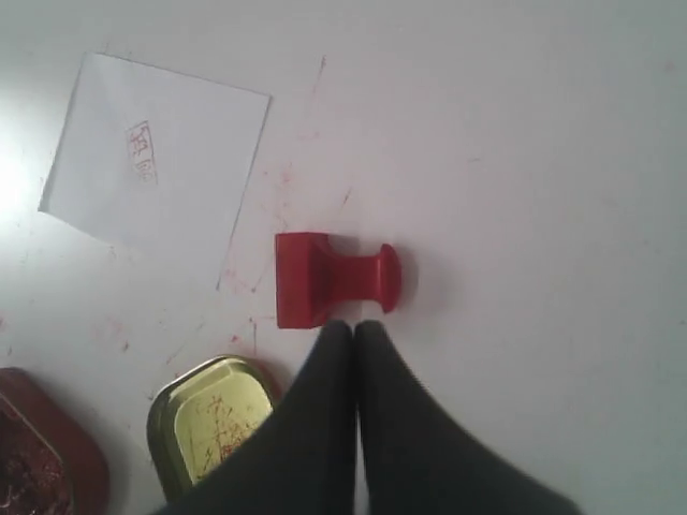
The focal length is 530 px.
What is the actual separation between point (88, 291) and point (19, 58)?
17.7cm

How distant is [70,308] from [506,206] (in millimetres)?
264

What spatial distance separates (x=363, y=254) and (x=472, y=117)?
7.5 centimetres

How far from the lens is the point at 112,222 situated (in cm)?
31.3

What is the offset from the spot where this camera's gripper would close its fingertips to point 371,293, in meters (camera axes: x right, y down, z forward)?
(0.013, -0.007, 0.102)

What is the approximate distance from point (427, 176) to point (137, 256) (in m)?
0.174

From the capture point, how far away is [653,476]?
0.601 ft

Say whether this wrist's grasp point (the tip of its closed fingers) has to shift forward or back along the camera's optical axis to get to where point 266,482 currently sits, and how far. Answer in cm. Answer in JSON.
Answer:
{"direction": "back", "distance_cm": 5.5}

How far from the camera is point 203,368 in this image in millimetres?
272

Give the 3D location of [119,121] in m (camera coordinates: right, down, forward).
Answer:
(-0.132, -0.067, 0.316)

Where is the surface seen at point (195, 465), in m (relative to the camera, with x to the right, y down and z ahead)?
(-0.074, 0.117, 0.270)

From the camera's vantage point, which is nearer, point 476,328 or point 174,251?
point 476,328

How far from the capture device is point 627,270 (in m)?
0.190

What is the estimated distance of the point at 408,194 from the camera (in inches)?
9.04

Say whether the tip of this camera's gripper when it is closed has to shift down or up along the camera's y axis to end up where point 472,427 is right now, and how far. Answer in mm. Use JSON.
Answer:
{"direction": "down", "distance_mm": 45}

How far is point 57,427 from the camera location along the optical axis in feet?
1.016

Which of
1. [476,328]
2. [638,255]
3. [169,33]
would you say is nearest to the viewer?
[638,255]

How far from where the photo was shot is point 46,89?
0.351 metres

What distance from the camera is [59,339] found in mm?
328

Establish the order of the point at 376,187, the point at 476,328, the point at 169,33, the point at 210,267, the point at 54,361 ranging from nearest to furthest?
the point at 476,328 < the point at 376,187 < the point at 210,267 < the point at 169,33 < the point at 54,361

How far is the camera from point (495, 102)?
0.215 meters

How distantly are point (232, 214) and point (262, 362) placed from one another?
76mm

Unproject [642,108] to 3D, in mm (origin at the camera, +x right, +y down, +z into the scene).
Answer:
(108, -45, 191)

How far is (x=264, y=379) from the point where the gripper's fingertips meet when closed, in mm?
141

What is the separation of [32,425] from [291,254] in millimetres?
204

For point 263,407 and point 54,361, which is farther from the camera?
point 54,361

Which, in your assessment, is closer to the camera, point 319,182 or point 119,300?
point 319,182
